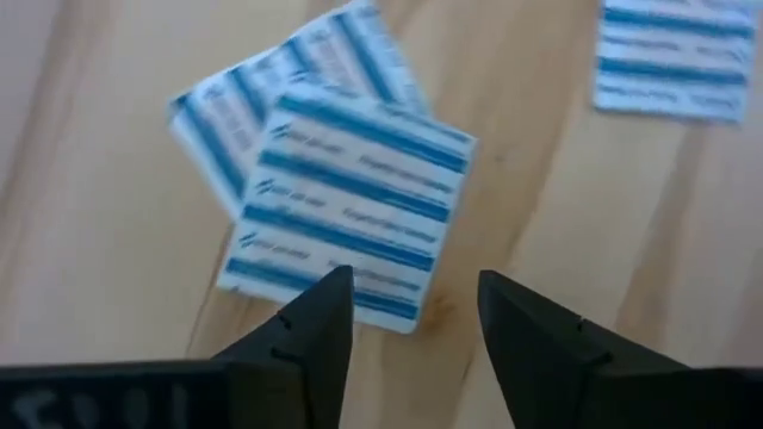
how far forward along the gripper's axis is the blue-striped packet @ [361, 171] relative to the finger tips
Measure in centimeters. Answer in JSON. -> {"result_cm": 1.6}
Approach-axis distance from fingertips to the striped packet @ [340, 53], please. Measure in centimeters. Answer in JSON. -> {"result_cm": 2.4}
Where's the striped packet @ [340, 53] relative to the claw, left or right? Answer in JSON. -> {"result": "left"}
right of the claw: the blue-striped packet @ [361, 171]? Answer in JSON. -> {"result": false}
